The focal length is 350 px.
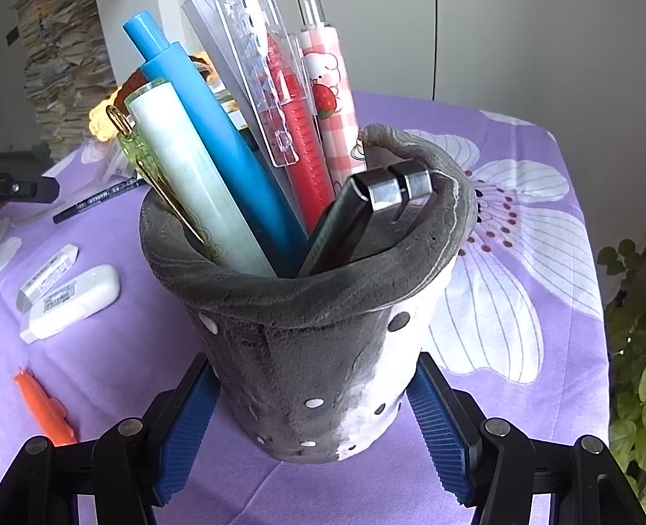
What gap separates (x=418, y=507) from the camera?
0.323ft

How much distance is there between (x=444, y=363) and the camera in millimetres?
142

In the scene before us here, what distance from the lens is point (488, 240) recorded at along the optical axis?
19.7 cm

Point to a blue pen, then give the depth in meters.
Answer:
(203, 123), 0.064 meters

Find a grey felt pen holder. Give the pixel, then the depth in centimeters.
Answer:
[316,361], 5.9 centimeters

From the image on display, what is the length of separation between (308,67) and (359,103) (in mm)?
334

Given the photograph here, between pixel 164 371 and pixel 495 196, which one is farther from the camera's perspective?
pixel 495 196

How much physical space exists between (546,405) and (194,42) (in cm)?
85.5

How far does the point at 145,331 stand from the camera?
0.16 m

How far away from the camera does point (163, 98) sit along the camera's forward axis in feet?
0.17

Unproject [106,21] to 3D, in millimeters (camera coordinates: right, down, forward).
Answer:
(-520, -589, 575)

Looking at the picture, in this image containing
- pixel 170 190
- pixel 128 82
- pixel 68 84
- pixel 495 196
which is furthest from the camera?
pixel 68 84

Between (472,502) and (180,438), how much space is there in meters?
0.07

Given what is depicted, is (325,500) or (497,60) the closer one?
(325,500)

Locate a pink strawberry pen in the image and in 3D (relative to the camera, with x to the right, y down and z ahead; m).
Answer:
(333, 106), at (0.002, -0.034, 0.071)

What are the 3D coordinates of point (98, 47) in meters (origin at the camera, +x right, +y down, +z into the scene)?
(-0.657, -0.641, 0.731)

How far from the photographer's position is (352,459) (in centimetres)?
11.4

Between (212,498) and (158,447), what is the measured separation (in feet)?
0.20

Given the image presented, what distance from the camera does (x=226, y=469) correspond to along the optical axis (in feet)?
0.37

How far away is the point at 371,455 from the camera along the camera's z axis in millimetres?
115
